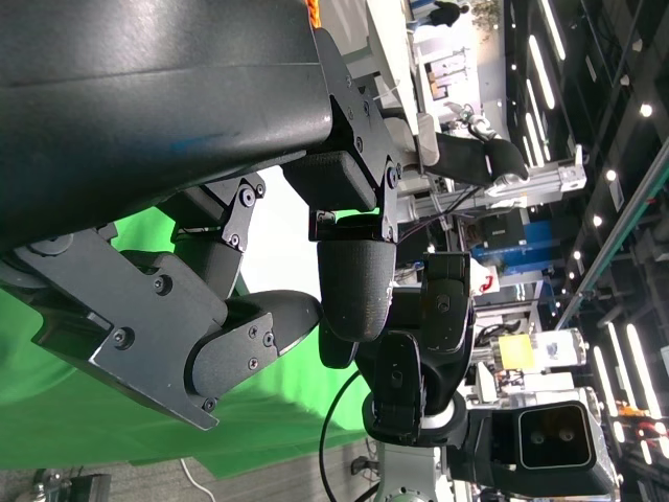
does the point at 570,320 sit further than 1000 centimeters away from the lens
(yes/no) no
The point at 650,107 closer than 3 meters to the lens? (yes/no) no
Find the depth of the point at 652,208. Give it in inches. 176.9
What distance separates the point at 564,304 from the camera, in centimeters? 541.0
